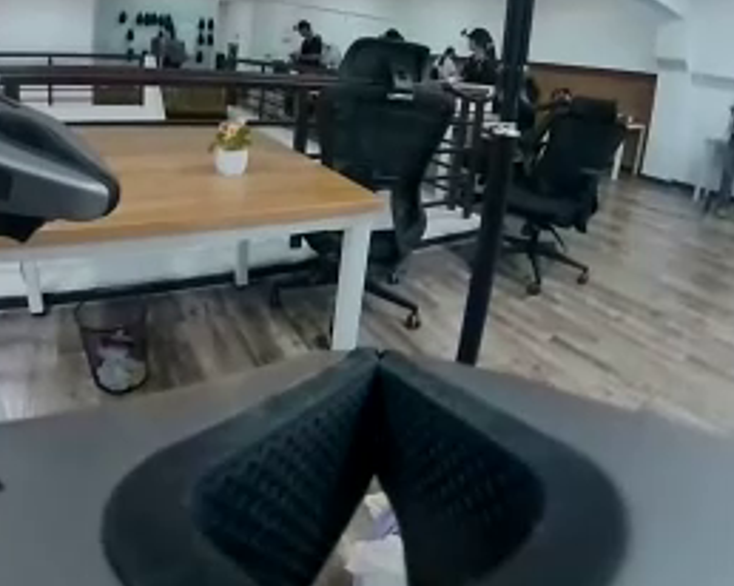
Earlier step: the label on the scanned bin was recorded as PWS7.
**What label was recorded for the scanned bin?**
PWS7

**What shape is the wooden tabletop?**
Rectangular

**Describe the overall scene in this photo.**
This looks like an open office or workshop with wood-look flooring and white walls. Furniture is spread around the room, and several people are in the background beyond a dark railing. The dark gripper fingers fill the bottom of the view.

**Please estimate how far the point at 35,172 lies from the spot at pixel 513,41. Report lengths in cm. Return JSON.**
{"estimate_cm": 77}

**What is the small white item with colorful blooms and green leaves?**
A potted plant

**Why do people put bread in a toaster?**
They do it to make the bread warm, brown and crisp.

